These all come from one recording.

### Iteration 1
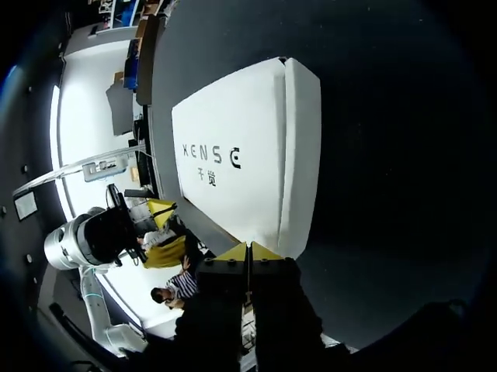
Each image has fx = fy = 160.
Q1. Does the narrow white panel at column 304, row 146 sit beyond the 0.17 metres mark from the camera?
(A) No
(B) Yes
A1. A

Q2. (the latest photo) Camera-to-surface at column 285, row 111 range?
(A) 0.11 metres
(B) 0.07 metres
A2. B


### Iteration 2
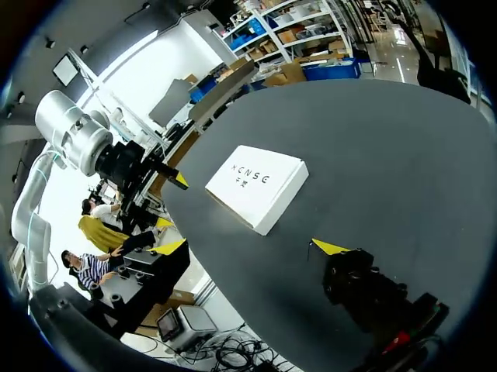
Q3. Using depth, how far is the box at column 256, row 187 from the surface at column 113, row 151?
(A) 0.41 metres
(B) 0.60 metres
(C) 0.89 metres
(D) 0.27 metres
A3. D

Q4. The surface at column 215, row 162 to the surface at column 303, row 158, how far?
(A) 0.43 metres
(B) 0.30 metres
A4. B

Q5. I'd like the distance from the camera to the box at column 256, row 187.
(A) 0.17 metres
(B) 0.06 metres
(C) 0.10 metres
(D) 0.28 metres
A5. D

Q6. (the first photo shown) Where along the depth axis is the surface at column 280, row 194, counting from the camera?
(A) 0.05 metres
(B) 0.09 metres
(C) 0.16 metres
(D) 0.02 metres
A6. B

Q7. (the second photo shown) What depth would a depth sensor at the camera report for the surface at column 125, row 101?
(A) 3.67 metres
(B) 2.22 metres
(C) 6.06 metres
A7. B

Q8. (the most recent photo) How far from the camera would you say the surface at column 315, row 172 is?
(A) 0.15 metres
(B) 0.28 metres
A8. B

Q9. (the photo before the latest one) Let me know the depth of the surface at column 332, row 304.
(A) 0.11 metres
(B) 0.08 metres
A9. A

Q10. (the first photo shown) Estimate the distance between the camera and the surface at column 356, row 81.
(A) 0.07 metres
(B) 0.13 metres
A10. A

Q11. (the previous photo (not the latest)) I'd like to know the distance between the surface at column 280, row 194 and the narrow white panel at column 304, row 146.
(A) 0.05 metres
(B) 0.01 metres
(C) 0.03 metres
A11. C

